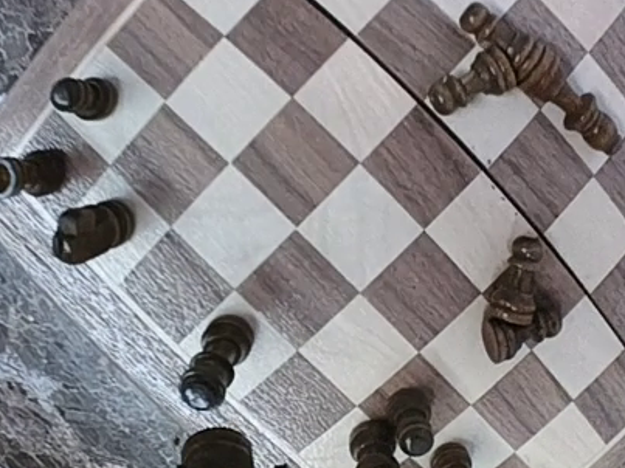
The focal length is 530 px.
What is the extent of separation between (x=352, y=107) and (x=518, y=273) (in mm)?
77

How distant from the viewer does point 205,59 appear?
0.167m

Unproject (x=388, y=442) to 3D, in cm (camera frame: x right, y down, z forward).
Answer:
(2.8, 7.3, 17.8)

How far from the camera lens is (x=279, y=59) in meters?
0.167

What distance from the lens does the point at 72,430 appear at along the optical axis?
21.7cm

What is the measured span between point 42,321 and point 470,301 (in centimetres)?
17.5

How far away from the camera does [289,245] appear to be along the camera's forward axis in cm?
17.7

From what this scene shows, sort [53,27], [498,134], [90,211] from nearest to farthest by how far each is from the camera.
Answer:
[90,211]
[498,134]
[53,27]

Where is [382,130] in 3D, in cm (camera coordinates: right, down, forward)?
(2.3, -3.3, 17.0)

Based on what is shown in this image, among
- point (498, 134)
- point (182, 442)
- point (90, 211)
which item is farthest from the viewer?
point (182, 442)

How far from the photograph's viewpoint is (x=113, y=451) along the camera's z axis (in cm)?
21.8

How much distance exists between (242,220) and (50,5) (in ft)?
0.411

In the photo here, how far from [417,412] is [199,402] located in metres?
0.077

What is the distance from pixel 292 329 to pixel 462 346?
61 mm

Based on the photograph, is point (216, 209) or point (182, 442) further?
point (182, 442)

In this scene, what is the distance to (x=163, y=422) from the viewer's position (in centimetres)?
21.5

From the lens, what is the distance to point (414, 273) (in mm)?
177

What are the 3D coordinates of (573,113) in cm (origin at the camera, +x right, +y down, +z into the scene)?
(8.7, -3.9, 16.0)

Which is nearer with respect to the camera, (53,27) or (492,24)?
(492,24)

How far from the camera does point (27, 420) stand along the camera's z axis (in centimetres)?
21.7

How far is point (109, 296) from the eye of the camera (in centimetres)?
18.2

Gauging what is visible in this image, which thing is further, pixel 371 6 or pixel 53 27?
pixel 53 27

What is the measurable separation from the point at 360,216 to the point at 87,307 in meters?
0.104
